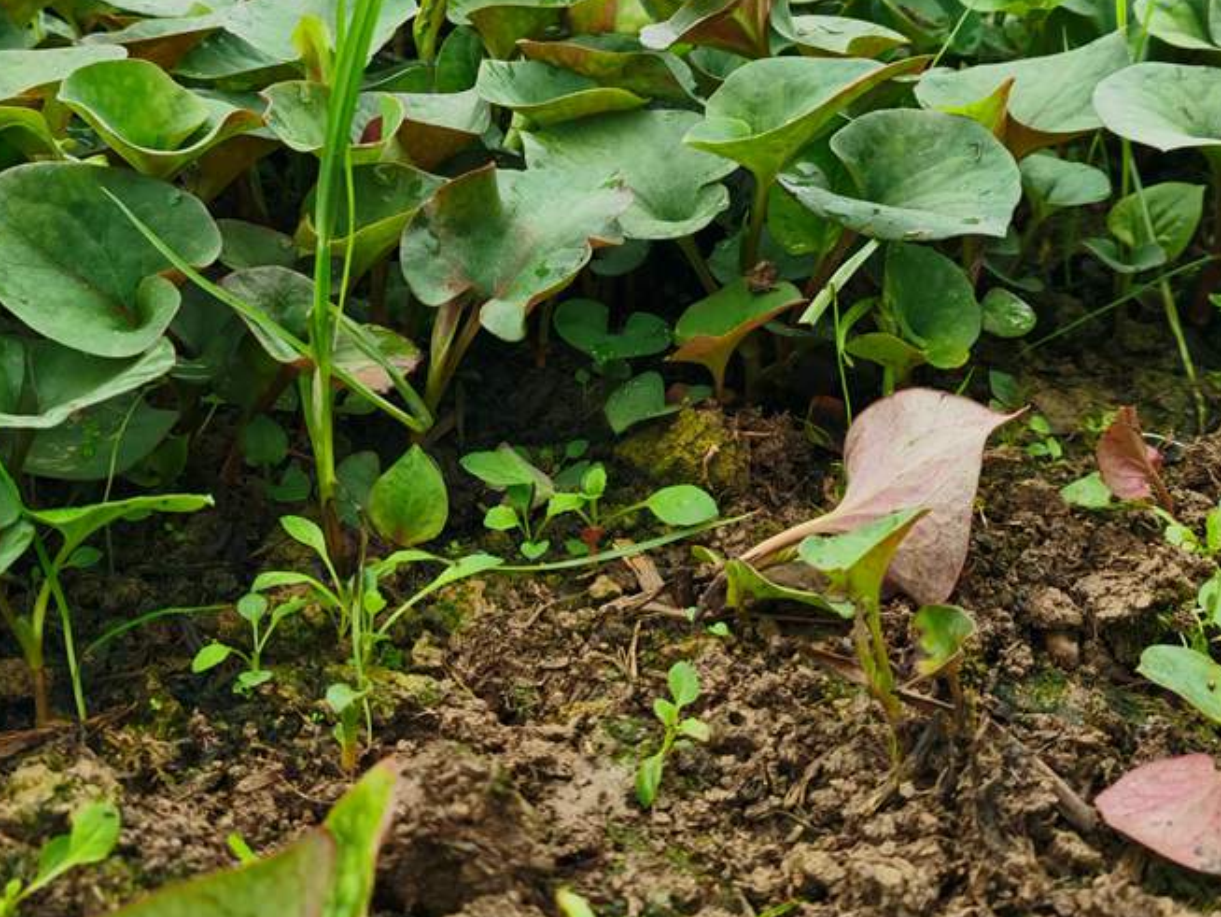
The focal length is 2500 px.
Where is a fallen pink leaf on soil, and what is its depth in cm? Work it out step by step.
Pixel: (910, 479)
Endpoints: (889, 578), (958, 395)
Apparent size = √((958 - 889)² + (578 - 395)²) = 196 px
Actual size ≈ 4.1 cm
Distance from the camera = focal length × actual size / apparent size = 2500 × 4.1 / 196 = 52.3 cm
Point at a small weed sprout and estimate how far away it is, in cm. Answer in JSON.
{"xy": [15, 891], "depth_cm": 46.0}
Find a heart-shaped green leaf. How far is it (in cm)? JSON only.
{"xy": [19, 380], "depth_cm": 51.5}
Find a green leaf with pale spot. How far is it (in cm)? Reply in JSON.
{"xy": [83, 251], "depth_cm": 52.7}
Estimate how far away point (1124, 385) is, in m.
0.604
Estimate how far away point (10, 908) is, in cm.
45.9
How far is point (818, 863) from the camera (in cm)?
48.2
